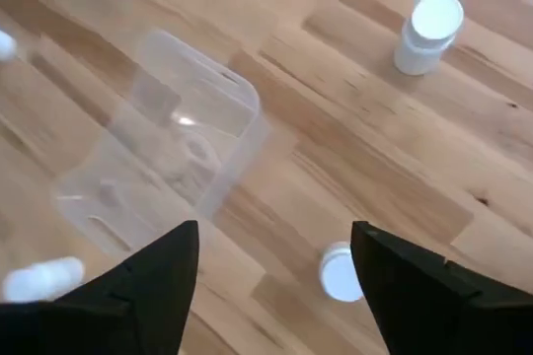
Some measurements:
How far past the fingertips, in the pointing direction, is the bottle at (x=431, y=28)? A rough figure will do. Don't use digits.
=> one hundred sixty-four millimetres
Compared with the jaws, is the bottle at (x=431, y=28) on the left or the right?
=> right
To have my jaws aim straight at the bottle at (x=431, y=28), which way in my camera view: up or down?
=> up
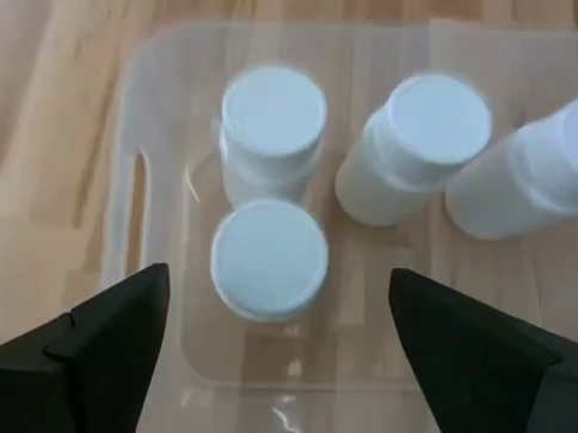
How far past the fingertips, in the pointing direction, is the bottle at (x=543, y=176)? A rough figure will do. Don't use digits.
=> forty-five millimetres
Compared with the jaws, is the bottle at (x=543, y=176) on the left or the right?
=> right
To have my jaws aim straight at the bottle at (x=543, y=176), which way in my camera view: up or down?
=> up
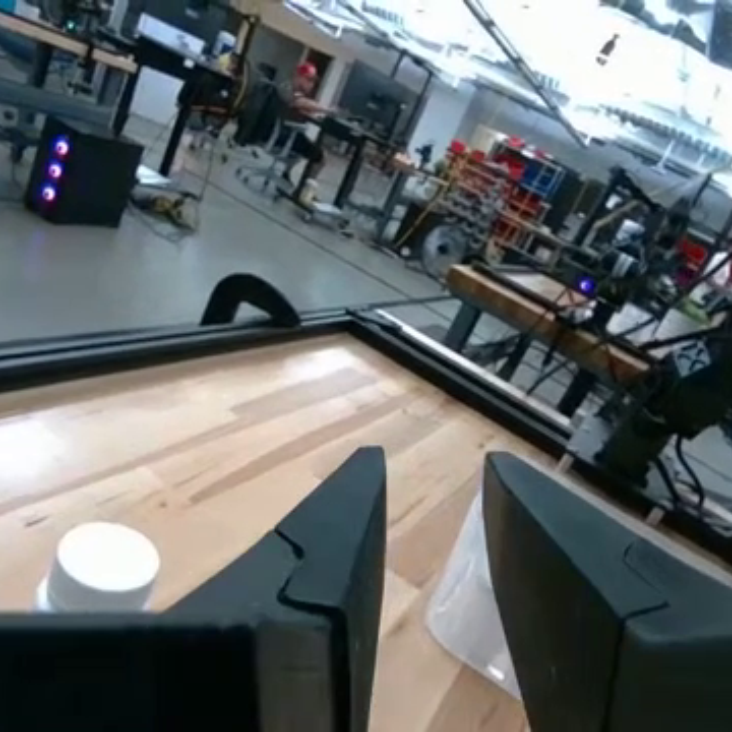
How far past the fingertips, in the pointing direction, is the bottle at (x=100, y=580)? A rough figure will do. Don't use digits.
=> ninety-seven millimetres
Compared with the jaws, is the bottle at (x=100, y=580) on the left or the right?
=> left
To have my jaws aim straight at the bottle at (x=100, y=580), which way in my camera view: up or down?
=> down
